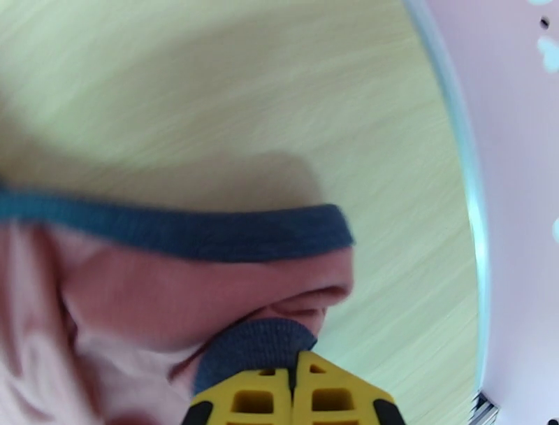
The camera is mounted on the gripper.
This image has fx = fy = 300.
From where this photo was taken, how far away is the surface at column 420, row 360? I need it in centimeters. about 16.6 cm
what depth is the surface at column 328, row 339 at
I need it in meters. about 0.140 m
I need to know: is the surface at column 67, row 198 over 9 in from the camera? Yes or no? no
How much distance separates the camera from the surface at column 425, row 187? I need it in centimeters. about 14.1 cm
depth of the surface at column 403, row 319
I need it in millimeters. about 152 mm
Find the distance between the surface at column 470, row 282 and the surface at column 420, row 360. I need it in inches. about 2.5 in
